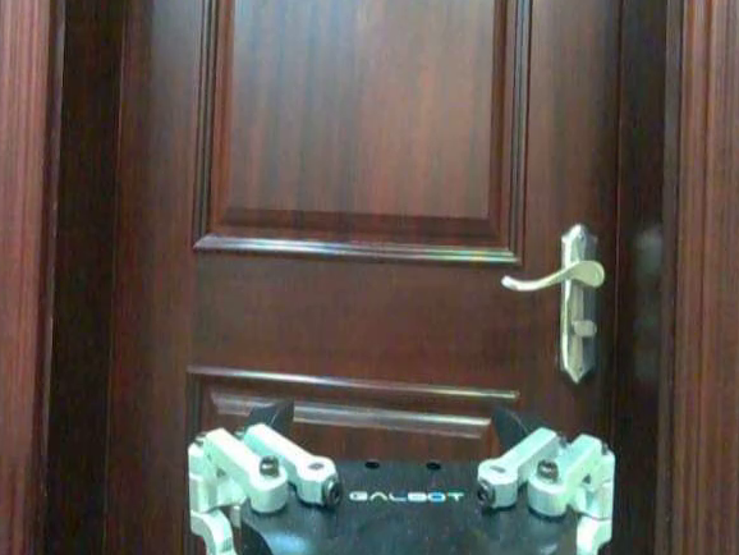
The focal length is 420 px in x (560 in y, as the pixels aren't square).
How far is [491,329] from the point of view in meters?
0.55

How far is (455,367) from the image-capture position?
0.55 metres

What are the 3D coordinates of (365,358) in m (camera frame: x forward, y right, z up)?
(0.565, -0.005, -0.083)

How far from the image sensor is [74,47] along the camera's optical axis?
52.8cm

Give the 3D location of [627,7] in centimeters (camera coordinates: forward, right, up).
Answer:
(51.8, 32.8, 25.8)

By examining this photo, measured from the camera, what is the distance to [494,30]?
1.803 feet

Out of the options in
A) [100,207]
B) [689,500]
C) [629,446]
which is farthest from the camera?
[100,207]

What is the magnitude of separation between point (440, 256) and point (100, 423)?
506mm

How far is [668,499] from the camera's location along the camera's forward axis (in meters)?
0.42

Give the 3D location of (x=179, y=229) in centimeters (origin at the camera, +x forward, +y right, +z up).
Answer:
(59.4, -27.1, 5.2)

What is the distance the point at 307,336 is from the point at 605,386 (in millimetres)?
394

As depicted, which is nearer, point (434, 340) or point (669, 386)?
point (669, 386)

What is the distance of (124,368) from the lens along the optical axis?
598 millimetres

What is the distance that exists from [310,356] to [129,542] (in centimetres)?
33.5

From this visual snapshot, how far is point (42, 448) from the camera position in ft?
1.66

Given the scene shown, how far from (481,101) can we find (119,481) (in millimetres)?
648

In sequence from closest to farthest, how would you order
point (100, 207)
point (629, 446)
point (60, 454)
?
point (629, 446) < point (60, 454) < point (100, 207)

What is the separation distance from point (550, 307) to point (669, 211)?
0.16 meters

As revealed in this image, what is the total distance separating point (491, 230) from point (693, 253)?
0.709ft

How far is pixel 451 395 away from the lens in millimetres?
553

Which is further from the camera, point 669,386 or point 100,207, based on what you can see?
point 100,207

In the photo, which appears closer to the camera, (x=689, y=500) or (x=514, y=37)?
(x=689, y=500)

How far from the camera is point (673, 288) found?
0.43m
